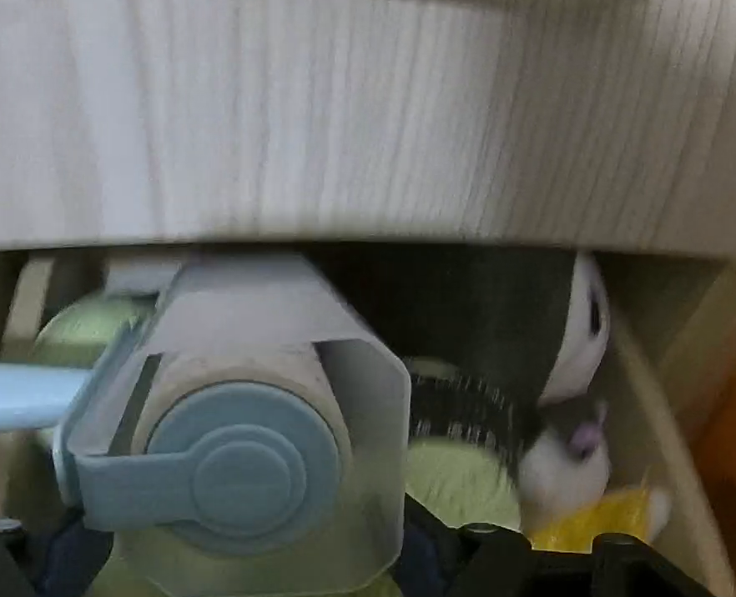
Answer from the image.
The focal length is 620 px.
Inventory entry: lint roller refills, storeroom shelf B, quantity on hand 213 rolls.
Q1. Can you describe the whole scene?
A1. An open drawer is seen from above, with a pale wood-grain panel over it. Inside are a lint roller with a blue end and a cloudy cover, some light green rounded items, a small grey and white object and something yellow. Dark gripper parts show along the bottom edge.

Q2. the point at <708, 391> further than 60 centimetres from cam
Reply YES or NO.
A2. NO

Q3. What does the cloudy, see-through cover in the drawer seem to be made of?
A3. It seems to be made of translucent plastic.

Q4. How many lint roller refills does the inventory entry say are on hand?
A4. The entry says there are 213 rolls on hand.

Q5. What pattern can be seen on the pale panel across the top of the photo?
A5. Streaky wood grain

